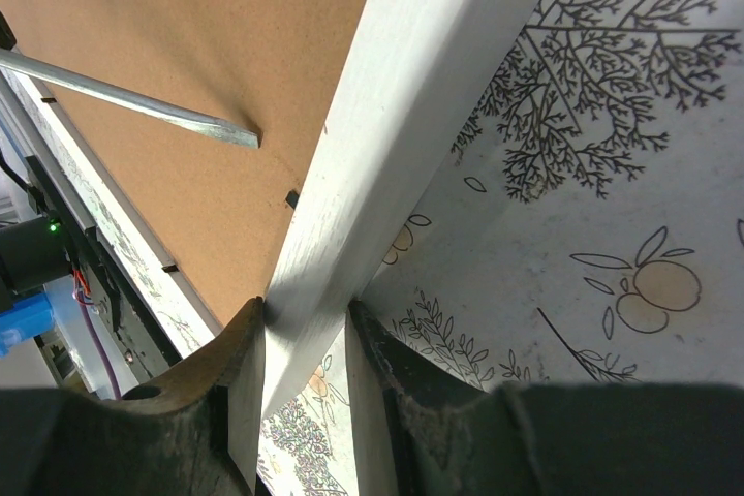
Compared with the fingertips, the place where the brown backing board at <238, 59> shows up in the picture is higher.
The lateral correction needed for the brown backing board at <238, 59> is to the left.
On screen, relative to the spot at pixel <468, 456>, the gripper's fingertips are higher.
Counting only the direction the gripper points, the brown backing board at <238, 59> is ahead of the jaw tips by 6 cm.
